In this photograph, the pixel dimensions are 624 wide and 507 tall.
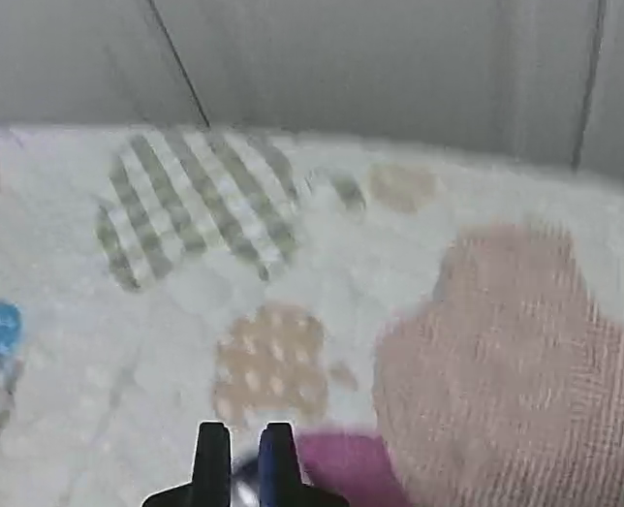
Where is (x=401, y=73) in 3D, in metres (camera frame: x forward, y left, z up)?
(0.587, -0.094, 0.183)

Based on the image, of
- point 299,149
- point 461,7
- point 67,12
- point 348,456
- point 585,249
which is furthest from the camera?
point 67,12

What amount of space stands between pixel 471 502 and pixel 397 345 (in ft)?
0.21

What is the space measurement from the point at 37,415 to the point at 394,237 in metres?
0.16

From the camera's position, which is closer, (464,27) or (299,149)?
(299,149)

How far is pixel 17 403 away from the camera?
227mm

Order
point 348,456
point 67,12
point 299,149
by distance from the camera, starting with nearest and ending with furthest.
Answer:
point 348,456 → point 299,149 → point 67,12

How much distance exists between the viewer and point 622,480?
17.0cm

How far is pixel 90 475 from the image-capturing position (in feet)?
0.67

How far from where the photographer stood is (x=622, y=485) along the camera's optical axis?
169 millimetres

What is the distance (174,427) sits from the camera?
21.1 cm

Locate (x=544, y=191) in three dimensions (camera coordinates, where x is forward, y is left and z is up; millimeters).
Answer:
(239, -98, 27)

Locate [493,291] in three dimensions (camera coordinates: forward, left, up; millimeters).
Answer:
(218, -69, -13)

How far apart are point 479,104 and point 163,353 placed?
47.1 centimetres

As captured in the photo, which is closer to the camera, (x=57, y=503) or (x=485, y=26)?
(x=57, y=503)

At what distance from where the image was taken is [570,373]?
195 millimetres

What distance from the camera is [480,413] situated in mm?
194

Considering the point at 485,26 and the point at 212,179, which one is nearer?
the point at 212,179

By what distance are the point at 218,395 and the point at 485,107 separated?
1.571 feet

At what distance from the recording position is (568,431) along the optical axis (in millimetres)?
184

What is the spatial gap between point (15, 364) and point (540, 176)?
244mm

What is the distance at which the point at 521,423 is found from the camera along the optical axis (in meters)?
0.19

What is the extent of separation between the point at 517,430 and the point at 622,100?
458 mm
